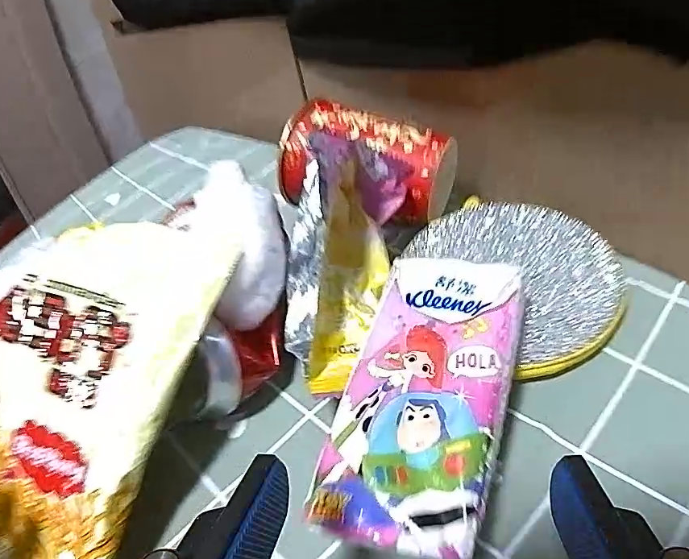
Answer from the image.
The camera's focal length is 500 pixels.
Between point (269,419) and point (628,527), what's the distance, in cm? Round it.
15 centimeters

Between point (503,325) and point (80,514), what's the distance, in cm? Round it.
17 centimeters

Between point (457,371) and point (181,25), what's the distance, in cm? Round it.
47 centimeters

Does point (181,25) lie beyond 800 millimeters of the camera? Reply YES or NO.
NO

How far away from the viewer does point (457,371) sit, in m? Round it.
0.16 meters

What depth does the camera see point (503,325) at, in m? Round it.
0.16 meters

